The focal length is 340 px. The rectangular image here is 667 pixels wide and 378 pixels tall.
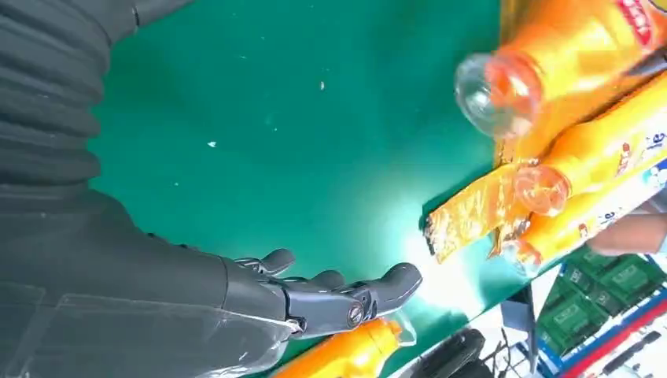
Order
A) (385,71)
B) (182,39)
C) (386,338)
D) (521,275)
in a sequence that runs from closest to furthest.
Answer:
(182,39) < (385,71) < (386,338) < (521,275)

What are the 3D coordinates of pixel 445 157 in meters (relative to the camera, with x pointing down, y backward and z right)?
(-0.035, -0.357, 0.117)

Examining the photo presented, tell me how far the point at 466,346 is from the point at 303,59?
70.5 cm

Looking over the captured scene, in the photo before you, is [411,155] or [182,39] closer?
[182,39]

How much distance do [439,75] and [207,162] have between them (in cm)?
19.9

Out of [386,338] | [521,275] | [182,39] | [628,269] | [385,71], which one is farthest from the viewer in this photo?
[628,269]

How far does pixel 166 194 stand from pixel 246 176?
2.28 inches

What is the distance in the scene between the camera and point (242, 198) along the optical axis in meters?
0.275

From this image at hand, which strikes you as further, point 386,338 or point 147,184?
point 386,338

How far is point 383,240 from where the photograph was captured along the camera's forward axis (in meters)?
0.402

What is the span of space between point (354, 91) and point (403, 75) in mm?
45

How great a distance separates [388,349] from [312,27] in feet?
1.326

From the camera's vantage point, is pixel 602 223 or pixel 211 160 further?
pixel 602 223

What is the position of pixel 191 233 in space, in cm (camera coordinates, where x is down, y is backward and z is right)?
(3.4, -27.5, -11.5)

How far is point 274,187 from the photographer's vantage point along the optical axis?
0.282 meters

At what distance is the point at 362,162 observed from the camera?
309 millimetres

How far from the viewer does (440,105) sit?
0.308 meters

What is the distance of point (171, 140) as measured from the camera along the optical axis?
220mm

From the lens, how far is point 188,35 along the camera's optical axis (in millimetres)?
188

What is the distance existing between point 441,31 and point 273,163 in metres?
0.164

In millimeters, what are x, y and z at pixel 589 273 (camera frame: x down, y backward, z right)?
(577, -2362, 1792)

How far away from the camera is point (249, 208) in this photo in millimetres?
284

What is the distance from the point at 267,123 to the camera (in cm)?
24.3
